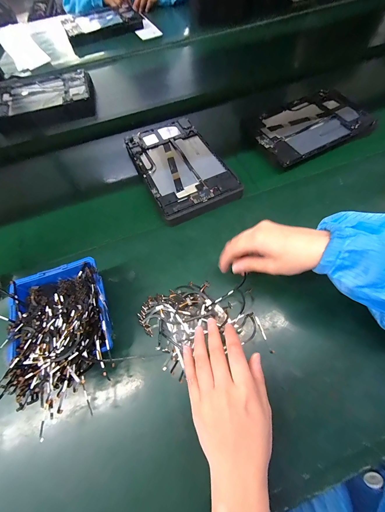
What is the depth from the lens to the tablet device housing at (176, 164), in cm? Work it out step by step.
Edge pixels: (162, 123), (212, 209)
Real span across the line of sight: about 20.1 cm
Apparent span = sqrt((212 - 162)^2 + (209 - 123)^2) = 99 px
Focal length: about 220 px
Depth = focal length * real span / apparent span = 220 * 20.1 / 99 = 44.7 cm
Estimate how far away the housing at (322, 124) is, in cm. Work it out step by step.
Edge pixels: (261, 147), (357, 106)
Real span across the line of sight: about 22.9 cm
Apparent span = sqrt((357 - 261)^2 + (147 - 106)^2) = 104 px
Depth = focal length * real span / apparent span = 220 * 22.9 / 104 = 48.4 cm
